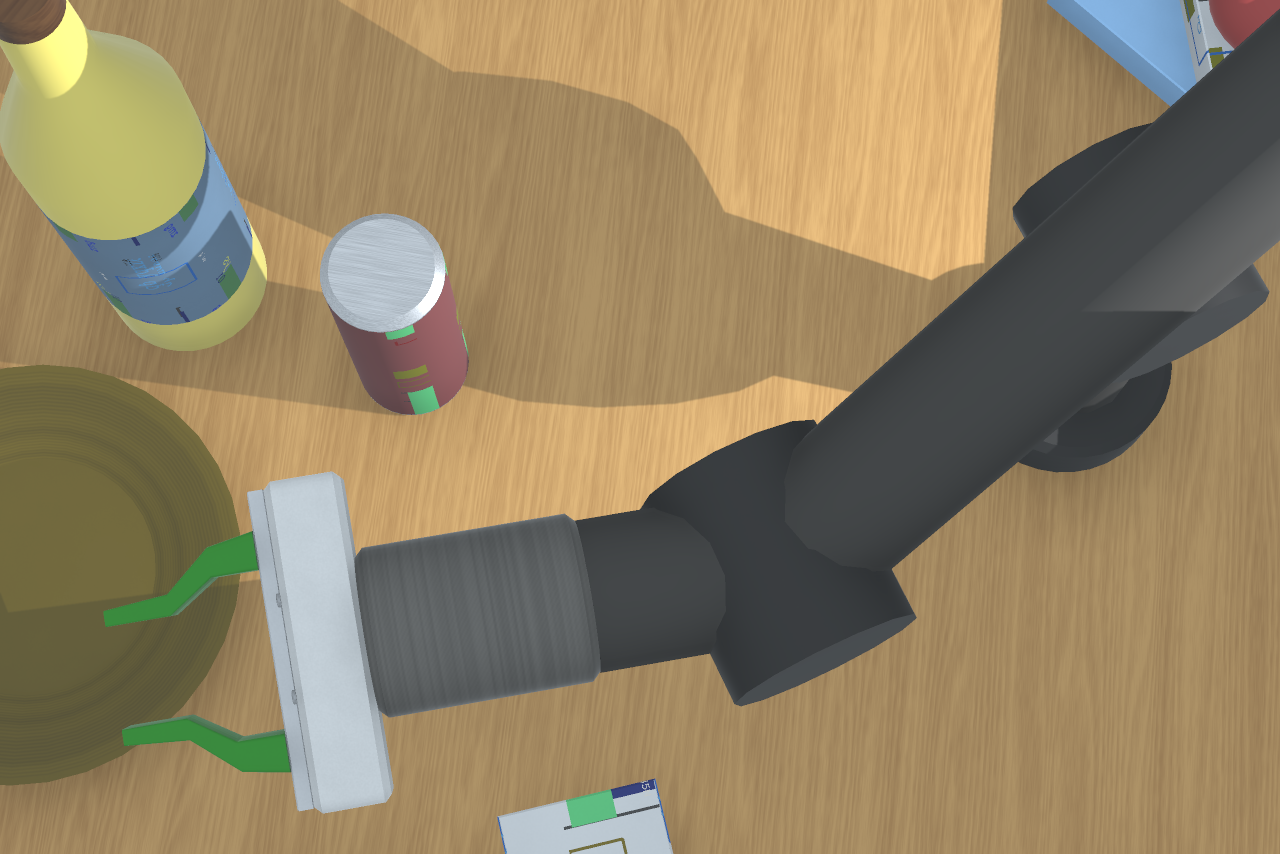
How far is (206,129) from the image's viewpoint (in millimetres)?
1041

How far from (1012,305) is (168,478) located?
457mm

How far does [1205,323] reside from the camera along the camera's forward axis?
0.822 metres

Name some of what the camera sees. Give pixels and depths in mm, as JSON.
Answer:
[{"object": "bottle", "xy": [127, 177], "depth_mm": 824}]

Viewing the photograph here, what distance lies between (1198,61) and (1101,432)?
7.77 inches

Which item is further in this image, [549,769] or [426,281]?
[549,769]

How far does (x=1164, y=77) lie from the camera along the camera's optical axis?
1.027 m

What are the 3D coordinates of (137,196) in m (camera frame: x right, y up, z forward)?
(-0.200, 0.092, 0.833)

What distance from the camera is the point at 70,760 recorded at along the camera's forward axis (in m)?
0.940

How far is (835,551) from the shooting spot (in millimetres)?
720

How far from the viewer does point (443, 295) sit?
0.887 m

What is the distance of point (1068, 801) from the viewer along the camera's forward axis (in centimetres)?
95.1

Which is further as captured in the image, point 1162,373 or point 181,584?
point 1162,373

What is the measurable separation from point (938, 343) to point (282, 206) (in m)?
0.437

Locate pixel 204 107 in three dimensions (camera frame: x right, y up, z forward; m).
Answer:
(-0.217, 0.160, 1.044)

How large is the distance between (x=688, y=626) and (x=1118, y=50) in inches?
18.14

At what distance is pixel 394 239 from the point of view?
882mm

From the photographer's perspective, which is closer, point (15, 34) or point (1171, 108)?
point (1171, 108)
